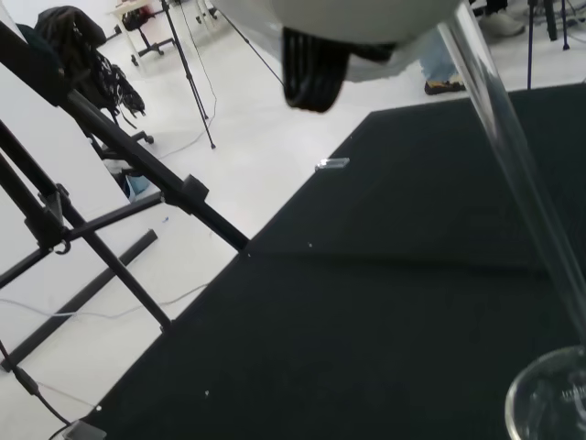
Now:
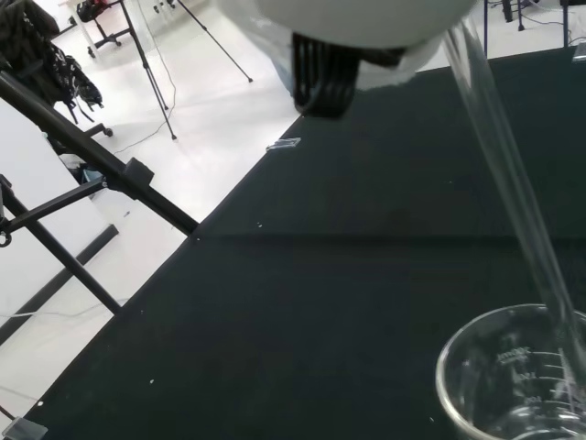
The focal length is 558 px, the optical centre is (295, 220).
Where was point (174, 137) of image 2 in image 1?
[213, 147]
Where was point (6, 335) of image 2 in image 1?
[46, 333]
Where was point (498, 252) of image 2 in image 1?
[554, 284]
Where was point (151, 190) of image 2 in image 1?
[207, 207]
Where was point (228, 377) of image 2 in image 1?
[282, 393]
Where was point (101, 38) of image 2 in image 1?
[144, 46]
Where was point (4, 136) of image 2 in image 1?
[53, 141]
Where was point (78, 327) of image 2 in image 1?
[116, 330]
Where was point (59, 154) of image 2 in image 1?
[102, 159]
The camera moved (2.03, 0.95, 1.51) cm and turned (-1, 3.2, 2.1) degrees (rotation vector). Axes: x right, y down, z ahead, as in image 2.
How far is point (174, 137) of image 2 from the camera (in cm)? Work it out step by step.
Same point in image 1: (213, 147)
Lens distortion: small
With the camera's turn undone = (213, 147) rotated by (1, -3.2, -2.1) degrees = (178, 140)
Parallax in x = 178 - 174 = 4 px, too small to triangulate
Depth ~ 324.1 cm
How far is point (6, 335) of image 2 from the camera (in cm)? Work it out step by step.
Same point in image 1: (46, 333)
Lens distortion: small
With the camera's turn undone = (46, 333) rotated by (1, -3.2, -2.1) degrees = (13, 336)
Parallax in x = 13 - 6 = 7 px, too small to triangulate
Depth ~ 209.6 cm
